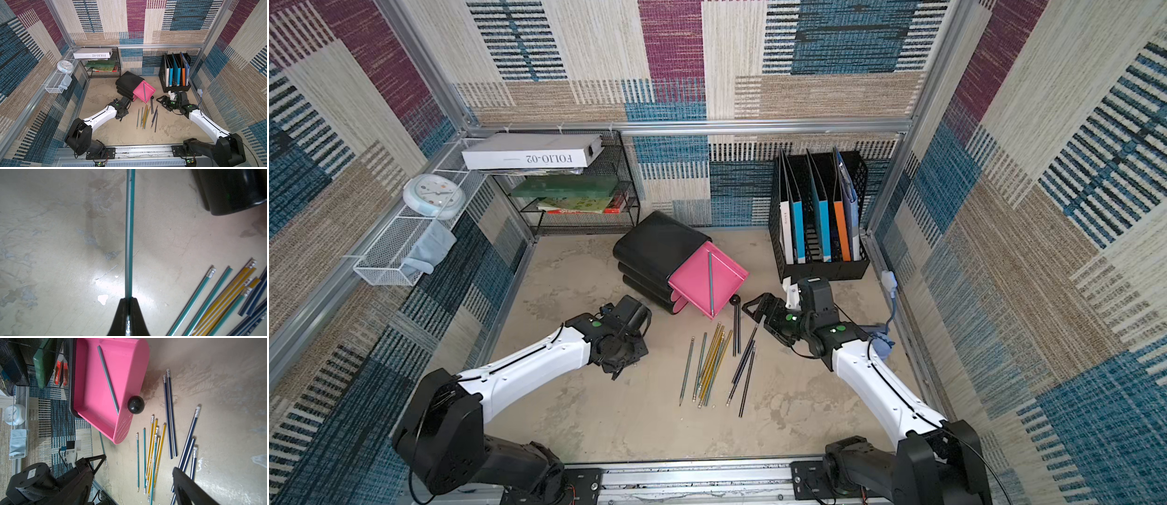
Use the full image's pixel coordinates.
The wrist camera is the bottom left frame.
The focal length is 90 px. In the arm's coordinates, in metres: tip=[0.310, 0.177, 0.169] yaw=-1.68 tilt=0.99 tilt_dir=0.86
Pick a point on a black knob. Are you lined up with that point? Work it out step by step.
Black knob: at (135, 406)
Spot straight below the gripper: (191, 449)
Offset right in the picture ~ -0.046 m
Offset up in the picture ~ 0.075 m
Picture right, in the arm's axes = (cos(yaw), sin(yaw)) = (cos(-1.68), sin(-1.68)) = (-0.109, -0.994)
Picture up, in the arm's axes = (-sin(yaw), cos(yaw)) = (0.994, -0.109)
Move = offset right * picture right + offset up * picture up = -0.046 * (-0.109, -0.994) + 0.075 * (0.994, -0.109) = (0.080, 0.038) m
New position = tip + move = (0.310, 0.177) + (0.080, 0.038) = (0.390, 0.215) m
Length of the move = sqrt(0.080**2 + 0.038**2) = 0.089 m
Lined up (within 0.02 m)? 0.089 >= 0.02, so no
